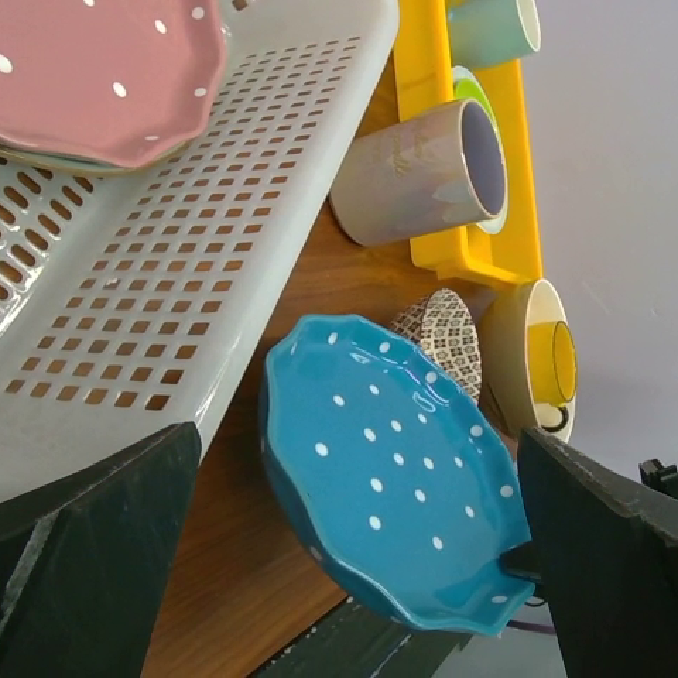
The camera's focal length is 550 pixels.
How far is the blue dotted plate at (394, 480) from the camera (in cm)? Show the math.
Actual size ≈ 18.1 cm
Opposite edges: (268, 354), (519, 605)
Apparent size = sqrt((519 - 268)^2 + (605 - 354)^2) = 355 px
Distance = focal length * actual size / apparent size = 550 * 18.1 / 355 = 28.0 cm
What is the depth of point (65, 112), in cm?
22.0
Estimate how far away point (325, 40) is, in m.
0.32
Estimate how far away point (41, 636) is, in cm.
8.0
